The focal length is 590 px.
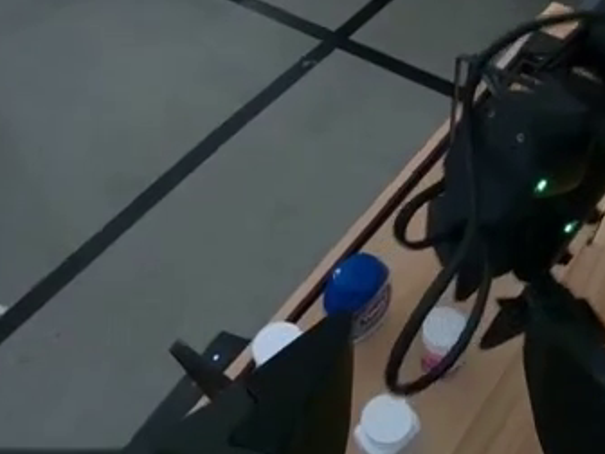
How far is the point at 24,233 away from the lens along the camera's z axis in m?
1.902

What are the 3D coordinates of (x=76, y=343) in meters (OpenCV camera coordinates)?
(-0.588, 0.309, 1.642)

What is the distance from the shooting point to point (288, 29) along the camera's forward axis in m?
2.357

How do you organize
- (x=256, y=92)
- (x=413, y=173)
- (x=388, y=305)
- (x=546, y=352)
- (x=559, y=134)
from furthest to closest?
(x=256, y=92) > (x=413, y=173) > (x=388, y=305) > (x=559, y=134) > (x=546, y=352)

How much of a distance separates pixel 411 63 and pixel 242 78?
625 mm

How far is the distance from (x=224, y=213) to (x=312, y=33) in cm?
90.7

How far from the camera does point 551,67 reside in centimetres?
34.4

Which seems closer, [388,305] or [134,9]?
[388,305]

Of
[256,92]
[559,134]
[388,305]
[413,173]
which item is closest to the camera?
[559,134]

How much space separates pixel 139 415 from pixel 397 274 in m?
1.094

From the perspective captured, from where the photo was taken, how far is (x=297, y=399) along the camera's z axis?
0.234 ft

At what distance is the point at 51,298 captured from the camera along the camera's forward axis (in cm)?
174.4

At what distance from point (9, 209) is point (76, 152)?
27.6 centimetres

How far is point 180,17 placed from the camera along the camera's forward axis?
2485 millimetres

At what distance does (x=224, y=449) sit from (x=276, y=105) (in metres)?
2.089

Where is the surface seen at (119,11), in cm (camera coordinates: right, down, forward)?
(-73.5, -88.4, 255.8)

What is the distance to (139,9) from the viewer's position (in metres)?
2.551

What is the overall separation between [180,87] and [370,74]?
0.688 metres

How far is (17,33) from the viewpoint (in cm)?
255.0

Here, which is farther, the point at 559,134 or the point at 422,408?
the point at 422,408

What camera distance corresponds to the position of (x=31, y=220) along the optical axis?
1929 mm

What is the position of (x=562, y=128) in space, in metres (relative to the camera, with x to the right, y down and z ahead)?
(0.142, -0.054, 0.302)

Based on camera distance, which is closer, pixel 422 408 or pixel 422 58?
pixel 422 408
